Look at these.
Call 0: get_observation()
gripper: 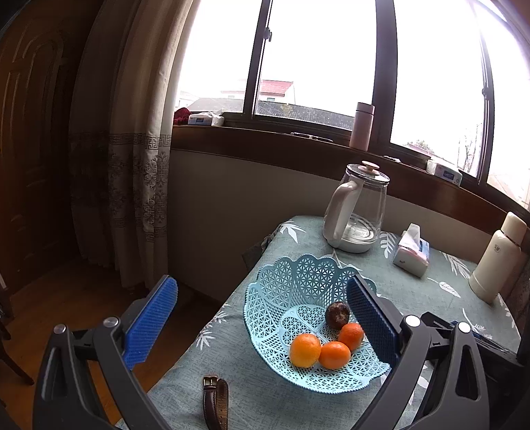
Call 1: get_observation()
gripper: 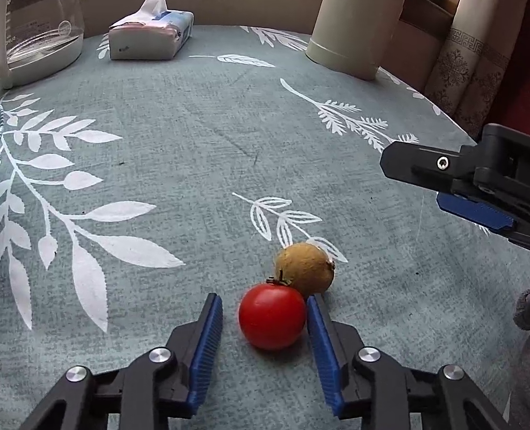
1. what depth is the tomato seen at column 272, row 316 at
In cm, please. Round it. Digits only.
11
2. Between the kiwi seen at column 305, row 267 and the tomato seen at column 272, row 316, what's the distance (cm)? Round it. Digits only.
3
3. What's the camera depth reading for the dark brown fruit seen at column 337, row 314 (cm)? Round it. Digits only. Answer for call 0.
26
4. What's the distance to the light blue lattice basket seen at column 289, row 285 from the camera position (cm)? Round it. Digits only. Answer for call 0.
31
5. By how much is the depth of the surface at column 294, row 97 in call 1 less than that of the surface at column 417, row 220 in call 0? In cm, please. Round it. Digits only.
31
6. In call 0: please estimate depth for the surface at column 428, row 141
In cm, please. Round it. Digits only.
63
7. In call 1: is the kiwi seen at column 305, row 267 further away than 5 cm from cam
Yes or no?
yes
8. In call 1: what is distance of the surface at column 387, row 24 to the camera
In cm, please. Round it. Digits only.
34
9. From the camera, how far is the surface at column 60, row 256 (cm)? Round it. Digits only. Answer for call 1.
12
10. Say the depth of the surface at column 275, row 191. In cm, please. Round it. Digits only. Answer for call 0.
75
